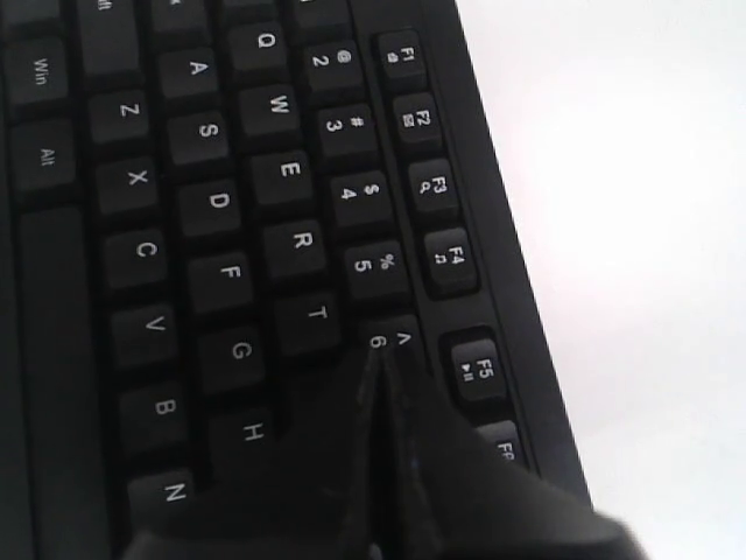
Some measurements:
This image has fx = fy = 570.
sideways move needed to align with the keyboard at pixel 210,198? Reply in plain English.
Estimate: 4.2 cm left.
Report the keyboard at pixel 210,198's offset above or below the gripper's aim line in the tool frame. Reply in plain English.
Target offset 3.6 cm up.
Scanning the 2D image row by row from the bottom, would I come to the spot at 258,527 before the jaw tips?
Yes.
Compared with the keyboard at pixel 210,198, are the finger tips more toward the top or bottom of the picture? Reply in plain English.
The finger tips are nearer the bottom of the picture than the keyboard at pixel 210,198.
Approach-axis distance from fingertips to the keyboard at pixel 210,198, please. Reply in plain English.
Roughly 4.1 cm ahead of the tips.
